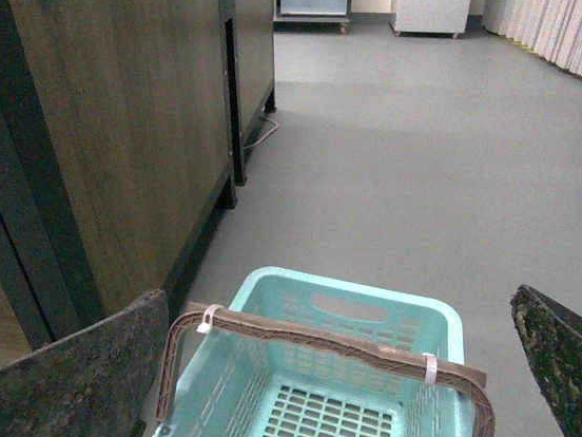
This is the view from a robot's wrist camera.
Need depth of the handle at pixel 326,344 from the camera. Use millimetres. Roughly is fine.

about 347 mm

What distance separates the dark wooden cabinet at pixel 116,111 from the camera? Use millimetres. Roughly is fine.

about 492 mm

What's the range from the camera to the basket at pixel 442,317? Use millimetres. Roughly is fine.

about 524 mm

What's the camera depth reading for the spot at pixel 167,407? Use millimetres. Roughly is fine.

about 390 mm

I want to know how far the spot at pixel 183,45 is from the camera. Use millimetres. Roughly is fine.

about 711 mm

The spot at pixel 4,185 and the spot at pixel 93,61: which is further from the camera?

the spot at pixel 93,61

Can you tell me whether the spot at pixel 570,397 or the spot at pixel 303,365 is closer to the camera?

the spot at pixel 570,397

